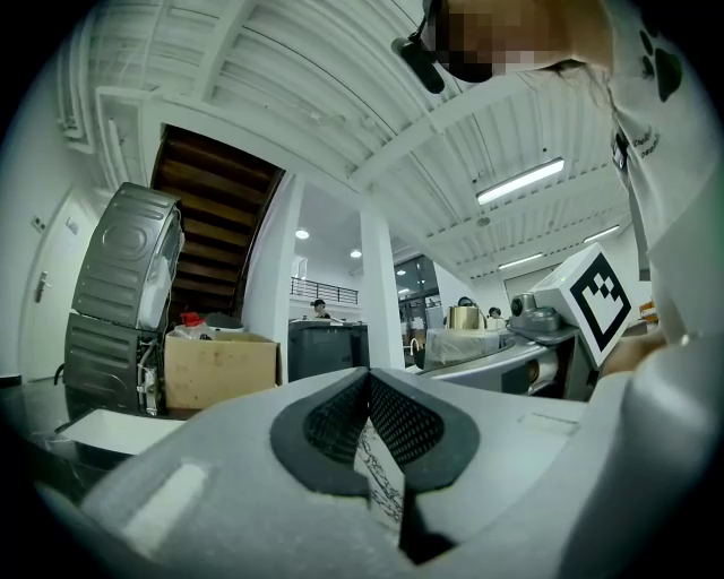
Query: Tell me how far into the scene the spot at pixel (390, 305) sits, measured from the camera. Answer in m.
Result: 1.53
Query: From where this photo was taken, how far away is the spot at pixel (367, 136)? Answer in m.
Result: 1.30
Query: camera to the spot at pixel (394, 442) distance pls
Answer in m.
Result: 0.07
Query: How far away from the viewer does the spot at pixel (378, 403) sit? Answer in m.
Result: 0.09
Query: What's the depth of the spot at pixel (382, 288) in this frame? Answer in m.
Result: 1.53
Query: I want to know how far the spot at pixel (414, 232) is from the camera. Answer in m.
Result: 2.65
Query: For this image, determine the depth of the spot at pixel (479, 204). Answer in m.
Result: 1.73
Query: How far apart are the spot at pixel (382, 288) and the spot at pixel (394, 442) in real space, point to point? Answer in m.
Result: 1.46
